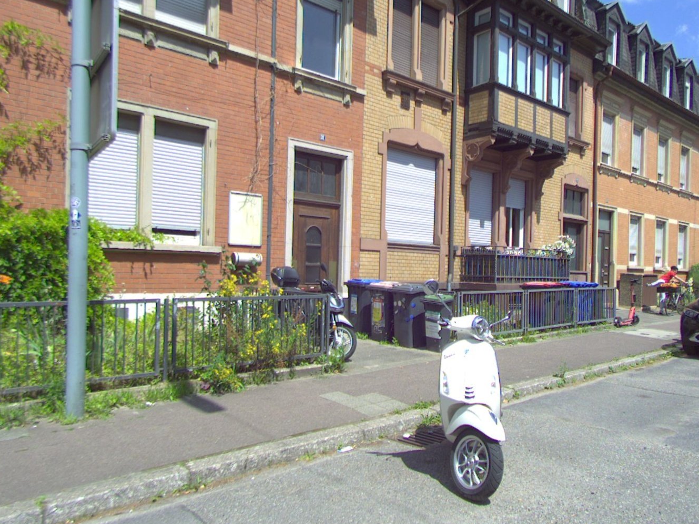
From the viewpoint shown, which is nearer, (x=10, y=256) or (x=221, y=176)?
(x=10, y=256)

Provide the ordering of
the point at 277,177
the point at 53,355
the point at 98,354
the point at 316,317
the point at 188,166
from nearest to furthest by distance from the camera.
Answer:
the point at 53,355 < the point at 98,354 < the point at 316,317 < the point at 188,166 < the point at 277,177

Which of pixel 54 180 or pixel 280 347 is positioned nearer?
pixel 280 347

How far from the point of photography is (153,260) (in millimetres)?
8087

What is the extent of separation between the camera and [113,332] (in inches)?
263

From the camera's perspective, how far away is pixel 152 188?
8214 millimetres

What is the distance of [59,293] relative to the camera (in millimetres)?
6817

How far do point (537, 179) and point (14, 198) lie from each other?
1263 cm

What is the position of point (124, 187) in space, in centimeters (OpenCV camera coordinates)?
(-340, -108, 797)

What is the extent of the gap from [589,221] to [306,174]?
10.9 meters

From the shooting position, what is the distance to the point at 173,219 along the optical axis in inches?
331

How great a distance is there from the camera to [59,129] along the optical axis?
7.30 m

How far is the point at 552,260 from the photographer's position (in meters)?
13.5

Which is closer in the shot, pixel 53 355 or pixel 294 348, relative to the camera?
pixel 53 355

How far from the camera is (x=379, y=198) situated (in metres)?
11.1

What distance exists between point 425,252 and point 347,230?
90.4 inches

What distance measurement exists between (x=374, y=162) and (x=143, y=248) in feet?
16.8

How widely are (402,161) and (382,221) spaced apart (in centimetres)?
157

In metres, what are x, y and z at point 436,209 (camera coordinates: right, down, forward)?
(2.08, -1.19, 12.46)

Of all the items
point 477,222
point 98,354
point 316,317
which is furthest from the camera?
point 477,222

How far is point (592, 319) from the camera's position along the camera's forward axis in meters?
12.2

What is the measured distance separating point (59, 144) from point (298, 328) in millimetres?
4105

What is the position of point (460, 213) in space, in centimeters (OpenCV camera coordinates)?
(273, -114, 1282)
